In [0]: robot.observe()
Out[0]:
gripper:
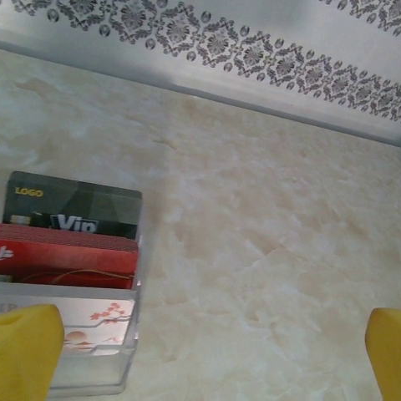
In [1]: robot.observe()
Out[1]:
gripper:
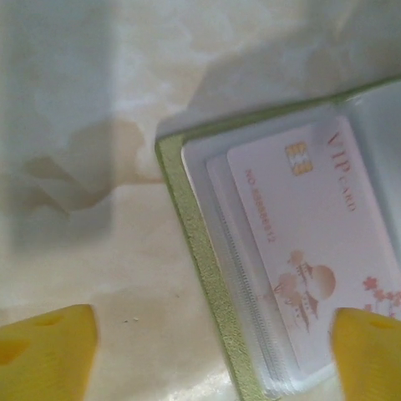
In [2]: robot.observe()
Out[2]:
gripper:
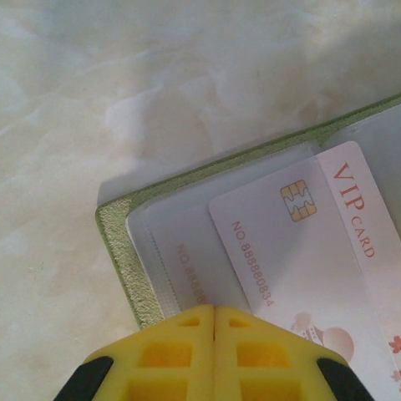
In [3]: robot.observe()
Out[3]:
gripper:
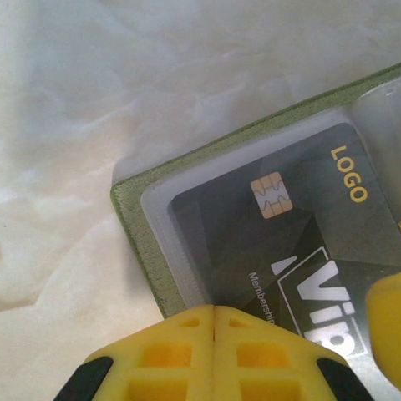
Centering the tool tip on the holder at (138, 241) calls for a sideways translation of one inch to the left.
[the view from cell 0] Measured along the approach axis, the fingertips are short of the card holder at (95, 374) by three inches.
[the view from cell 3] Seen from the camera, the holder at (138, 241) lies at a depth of four inches.
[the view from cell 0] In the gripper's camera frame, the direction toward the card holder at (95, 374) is down.
